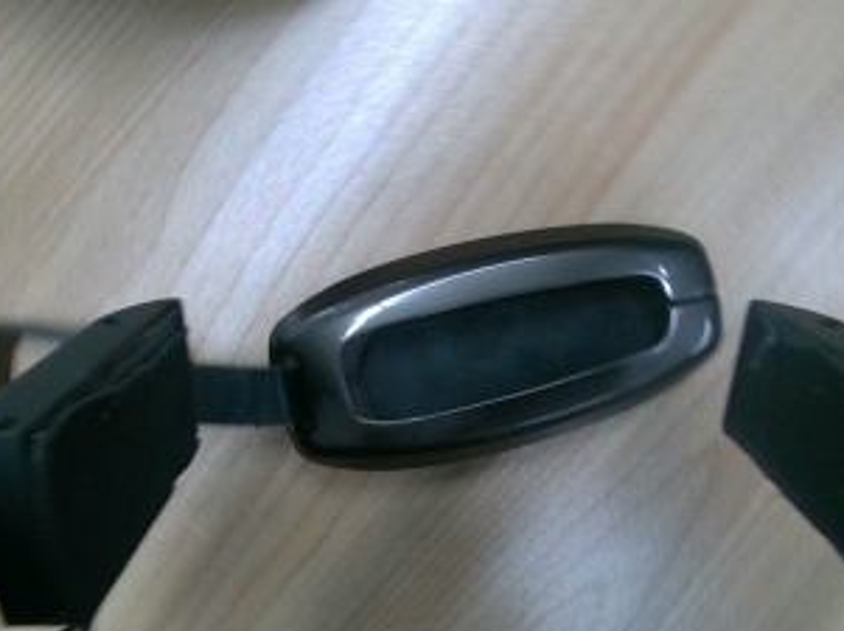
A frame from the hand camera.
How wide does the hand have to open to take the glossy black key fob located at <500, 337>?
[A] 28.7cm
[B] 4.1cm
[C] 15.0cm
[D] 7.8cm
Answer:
B
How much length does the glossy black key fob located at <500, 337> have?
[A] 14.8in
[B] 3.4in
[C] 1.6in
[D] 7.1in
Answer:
B
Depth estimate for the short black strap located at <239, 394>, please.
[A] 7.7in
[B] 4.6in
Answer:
B
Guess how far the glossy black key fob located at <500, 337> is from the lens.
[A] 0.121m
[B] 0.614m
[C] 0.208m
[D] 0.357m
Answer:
A
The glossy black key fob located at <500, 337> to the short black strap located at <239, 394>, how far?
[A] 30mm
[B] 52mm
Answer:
B
